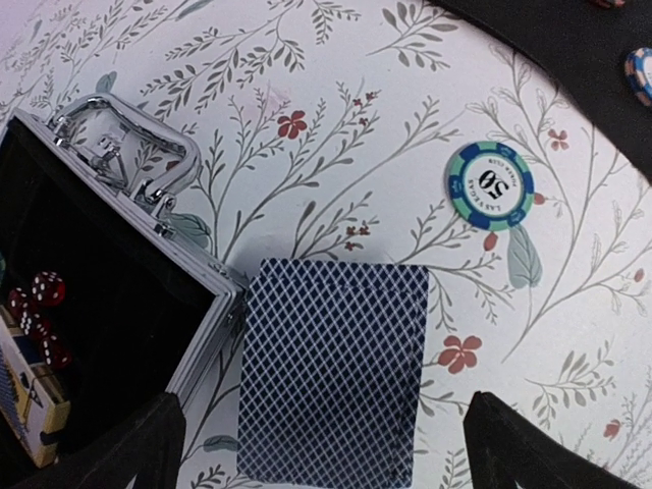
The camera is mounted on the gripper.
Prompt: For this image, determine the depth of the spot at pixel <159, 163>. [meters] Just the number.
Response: 0.164

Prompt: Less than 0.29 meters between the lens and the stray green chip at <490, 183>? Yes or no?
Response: Yes

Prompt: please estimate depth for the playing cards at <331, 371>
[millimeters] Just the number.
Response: 118

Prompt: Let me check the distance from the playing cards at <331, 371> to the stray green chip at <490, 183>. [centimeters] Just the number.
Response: 10.0

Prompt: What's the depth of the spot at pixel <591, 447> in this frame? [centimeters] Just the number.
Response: 11.8

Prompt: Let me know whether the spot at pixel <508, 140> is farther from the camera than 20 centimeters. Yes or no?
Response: No

